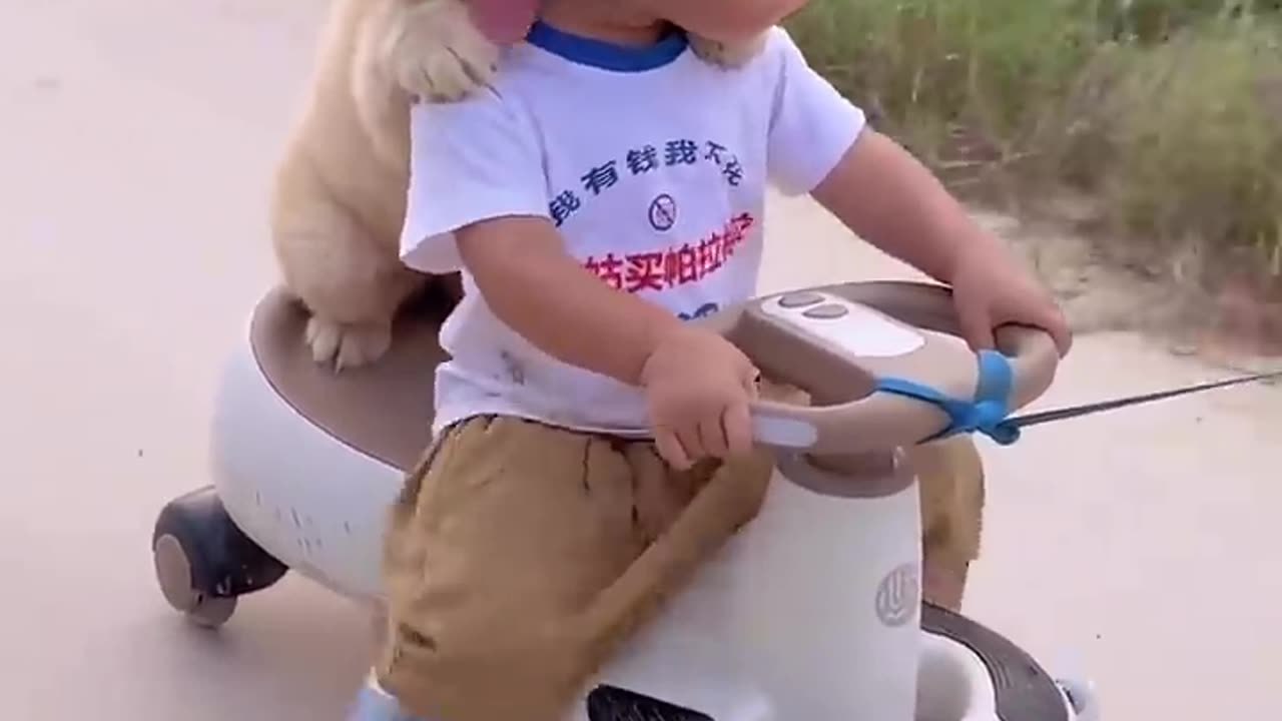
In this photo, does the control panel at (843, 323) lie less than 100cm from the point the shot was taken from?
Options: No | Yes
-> No
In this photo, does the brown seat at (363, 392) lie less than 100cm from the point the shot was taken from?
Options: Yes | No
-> No
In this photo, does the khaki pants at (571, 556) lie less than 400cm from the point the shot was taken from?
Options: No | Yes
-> Yes
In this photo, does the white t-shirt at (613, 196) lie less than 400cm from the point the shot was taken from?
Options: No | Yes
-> Yes
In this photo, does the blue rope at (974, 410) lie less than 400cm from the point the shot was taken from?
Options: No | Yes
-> Yes
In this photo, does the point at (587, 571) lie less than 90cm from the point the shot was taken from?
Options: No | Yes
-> No
